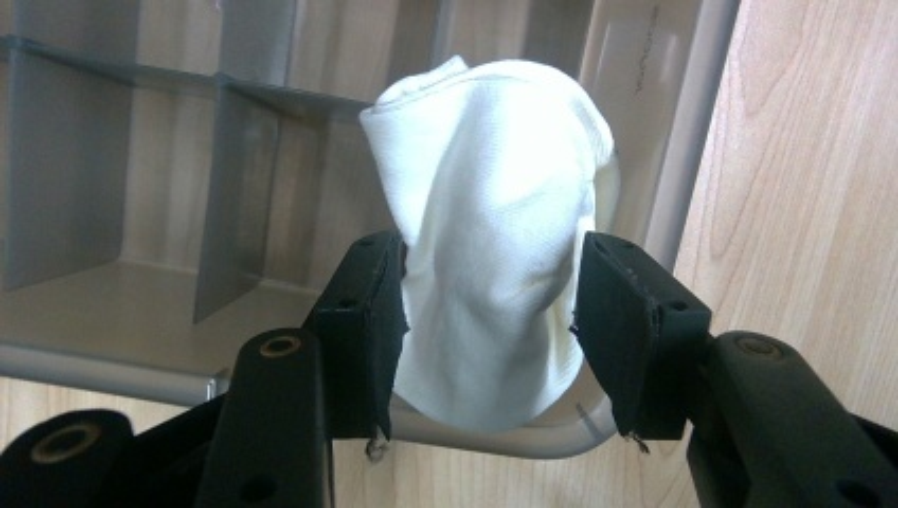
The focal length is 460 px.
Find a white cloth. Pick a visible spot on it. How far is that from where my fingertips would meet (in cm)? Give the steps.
Where the fingertips would meet: at (488, 284), depth ≈ 11.4 cm
White cloth: at (490, 134), depth ≈ 9.5 cm
Forward = object depth - fingertip depth = 9.5 - 11.4 = -1.9 cm
Right of the fingertips ≈ -0.1 cm
Down from the fingertips ≈ -3.2 cm
Distance = √(forward² + right² + down²) = √((-1.9)² + (-0.1)² + (-3.2)²) = 3.7 cm
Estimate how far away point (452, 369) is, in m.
0.099
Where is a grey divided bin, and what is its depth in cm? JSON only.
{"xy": [191, 193], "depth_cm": 18.7}
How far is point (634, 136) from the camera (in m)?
0.126
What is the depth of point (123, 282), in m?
0.168
